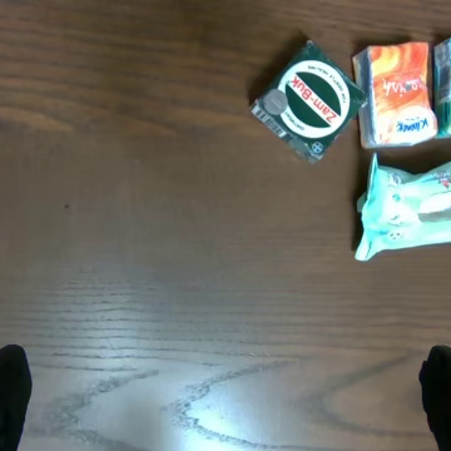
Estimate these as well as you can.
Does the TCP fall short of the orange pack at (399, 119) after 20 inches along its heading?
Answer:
no
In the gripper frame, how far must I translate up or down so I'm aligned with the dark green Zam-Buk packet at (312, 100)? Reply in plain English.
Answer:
The up/down offset of the dark green Zam-Buk packet at (312, 100) from the tool axis, in the gripper's own frame, is 0.9 inches up.
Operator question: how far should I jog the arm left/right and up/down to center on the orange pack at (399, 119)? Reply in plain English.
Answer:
Along its own axes, the gripper should go toward the orange pack at (399, 119) by 5.2 inches right and 0.4 inches up.
